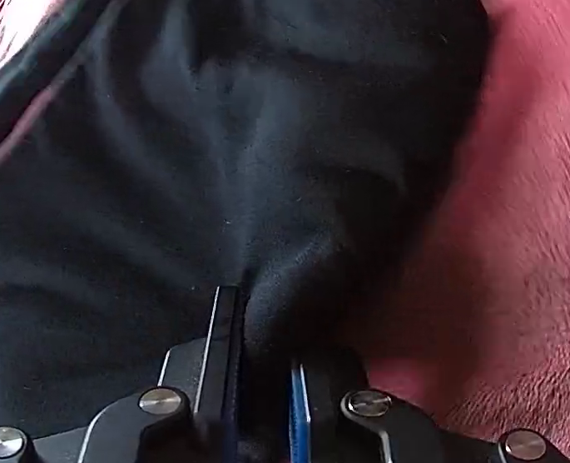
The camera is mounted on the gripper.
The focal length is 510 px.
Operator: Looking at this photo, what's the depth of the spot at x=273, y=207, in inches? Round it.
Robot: Somewhere near 4 inches.
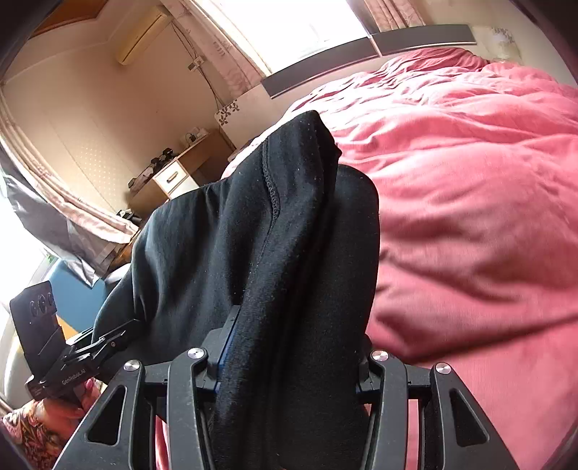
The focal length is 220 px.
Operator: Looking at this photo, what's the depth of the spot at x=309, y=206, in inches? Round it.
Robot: Somewhere near 4 inches.
